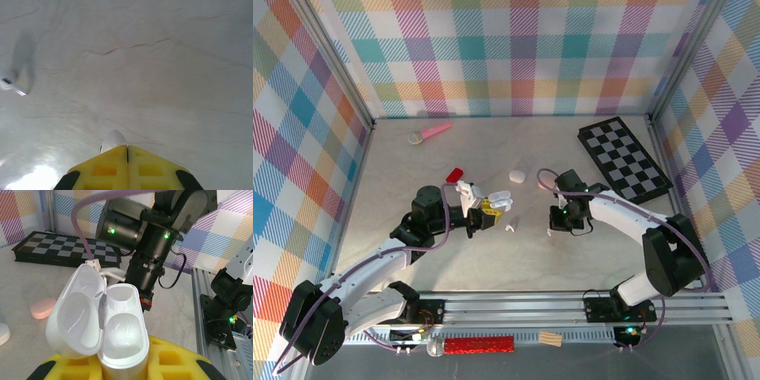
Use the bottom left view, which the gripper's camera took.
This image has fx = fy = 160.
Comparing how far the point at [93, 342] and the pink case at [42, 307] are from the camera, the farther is the pink case at [42, 307].
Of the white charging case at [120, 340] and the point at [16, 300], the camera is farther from the point at [16, 300].
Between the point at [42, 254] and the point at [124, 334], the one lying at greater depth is the point at [42, 254].
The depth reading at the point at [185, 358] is 6 centimeters.
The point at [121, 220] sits 21 centimeters from the camera.
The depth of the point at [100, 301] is 8 centimeters.
